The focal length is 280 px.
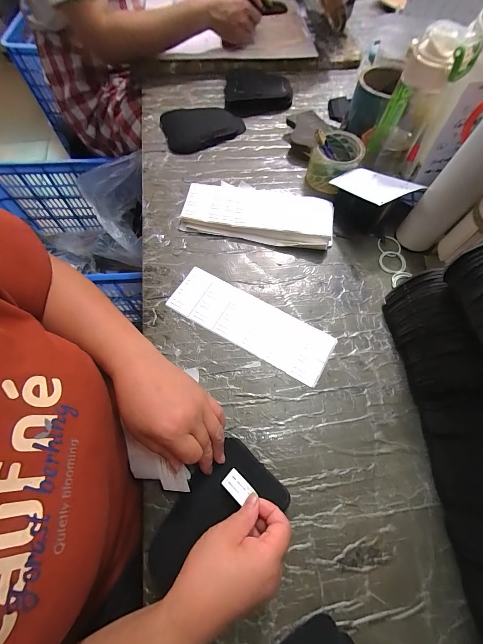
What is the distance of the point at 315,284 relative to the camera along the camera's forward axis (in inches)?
18.22

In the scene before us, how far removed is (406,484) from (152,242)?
1.661 feet

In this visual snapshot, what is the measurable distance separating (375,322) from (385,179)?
24.3 cm

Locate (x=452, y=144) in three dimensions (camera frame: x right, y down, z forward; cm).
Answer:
(34.5, -29.0, 46.1)

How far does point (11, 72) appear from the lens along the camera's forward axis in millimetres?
1847

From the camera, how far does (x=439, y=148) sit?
1.549 ft

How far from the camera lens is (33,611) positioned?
184 millimetres

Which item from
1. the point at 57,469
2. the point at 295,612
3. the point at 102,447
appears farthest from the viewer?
the point at 295,612

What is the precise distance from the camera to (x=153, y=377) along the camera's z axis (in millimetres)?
289

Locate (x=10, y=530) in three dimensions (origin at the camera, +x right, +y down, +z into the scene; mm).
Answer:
(-153, 138, 186)

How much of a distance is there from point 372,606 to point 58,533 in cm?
32.6

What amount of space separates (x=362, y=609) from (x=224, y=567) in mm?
188

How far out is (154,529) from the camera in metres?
0.320

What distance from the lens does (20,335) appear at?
238 millimetres

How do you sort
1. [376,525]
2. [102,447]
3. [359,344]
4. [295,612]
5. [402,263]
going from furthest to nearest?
[402,263]
[359,344]
[376,525]
[295,612]
[102,447]

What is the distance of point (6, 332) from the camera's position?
0.228 m

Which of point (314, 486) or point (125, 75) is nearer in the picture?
point (314, 486)

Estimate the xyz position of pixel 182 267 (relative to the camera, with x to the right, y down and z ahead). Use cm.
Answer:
(-9.7, -9.0, 46.4)

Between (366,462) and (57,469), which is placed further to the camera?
(366,462)

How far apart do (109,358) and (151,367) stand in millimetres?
45

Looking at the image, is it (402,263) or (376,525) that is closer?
(376,525)

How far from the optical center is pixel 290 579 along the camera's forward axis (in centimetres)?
30.7

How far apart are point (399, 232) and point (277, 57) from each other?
0.549 m
